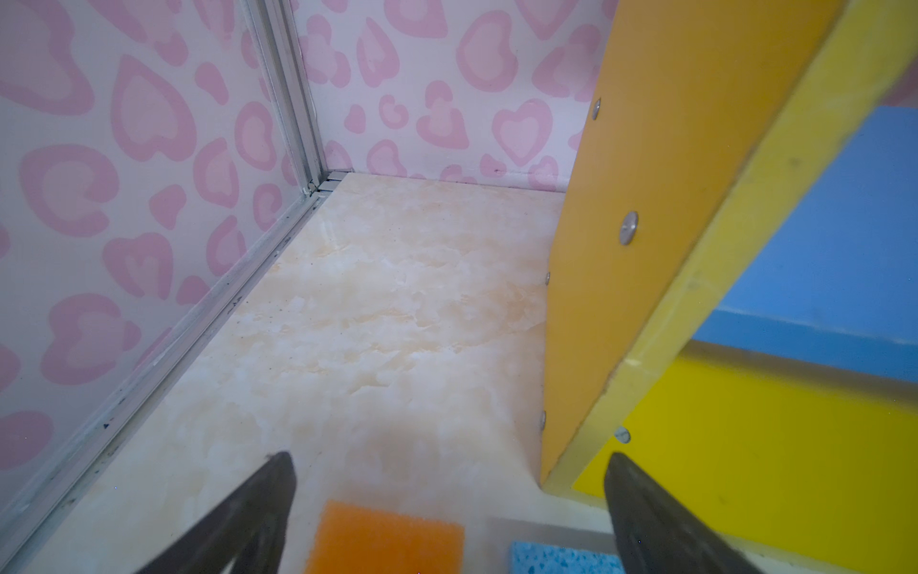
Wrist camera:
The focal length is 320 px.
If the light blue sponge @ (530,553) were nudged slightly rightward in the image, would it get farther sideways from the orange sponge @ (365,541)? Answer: yes
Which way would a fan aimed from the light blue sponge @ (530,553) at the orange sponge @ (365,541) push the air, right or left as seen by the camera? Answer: left
